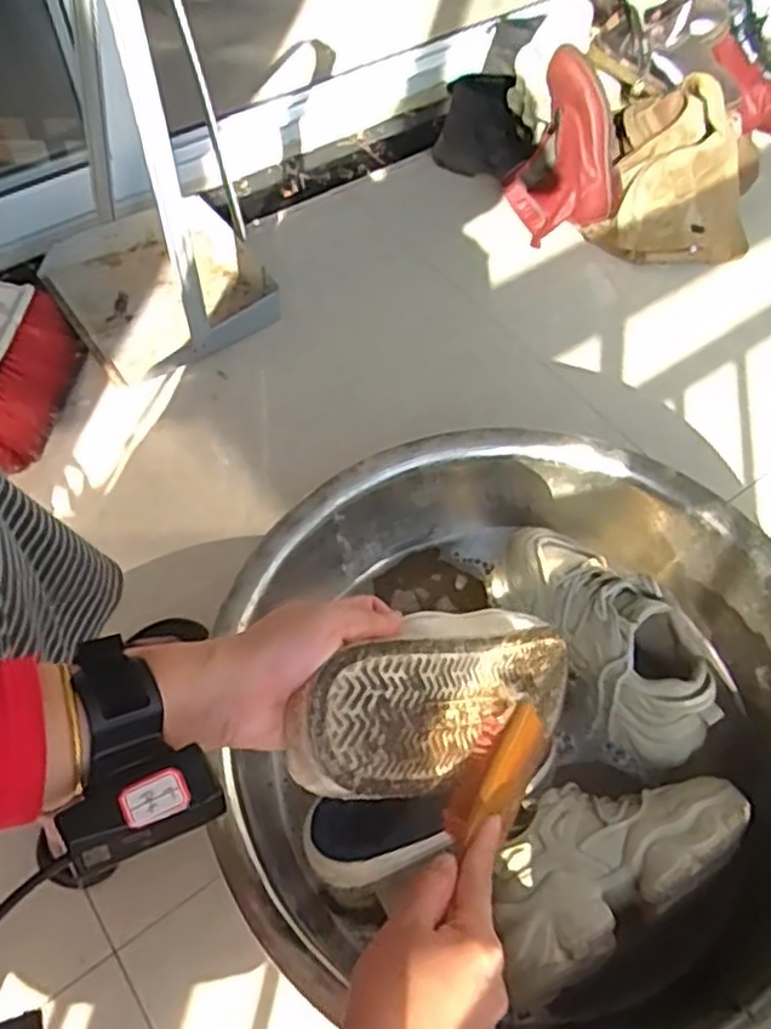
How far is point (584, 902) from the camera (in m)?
0.627
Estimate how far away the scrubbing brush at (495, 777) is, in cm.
47.5
